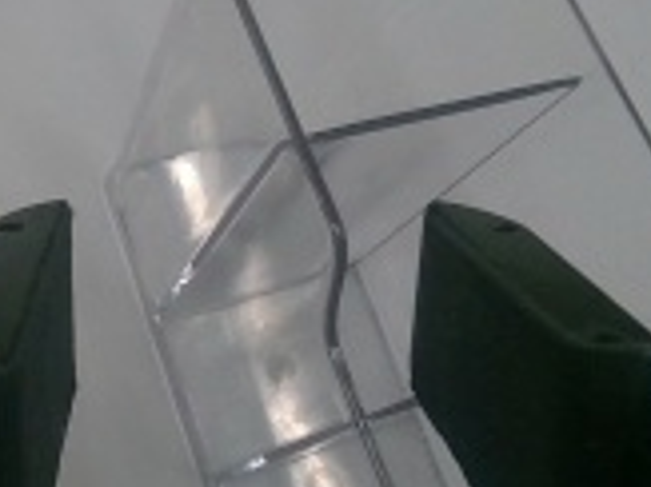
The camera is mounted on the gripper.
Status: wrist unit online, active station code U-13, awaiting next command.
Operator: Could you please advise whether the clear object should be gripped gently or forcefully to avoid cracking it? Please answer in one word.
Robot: Gently
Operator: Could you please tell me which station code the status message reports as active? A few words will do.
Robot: Station code U-13
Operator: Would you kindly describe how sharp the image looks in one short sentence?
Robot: The image is somewhat blurry, with soft detail.
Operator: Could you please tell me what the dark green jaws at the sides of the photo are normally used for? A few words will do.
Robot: Gripping and holding objects
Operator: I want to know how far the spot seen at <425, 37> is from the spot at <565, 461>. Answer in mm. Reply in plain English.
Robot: About 117 millimetres, straight-line.
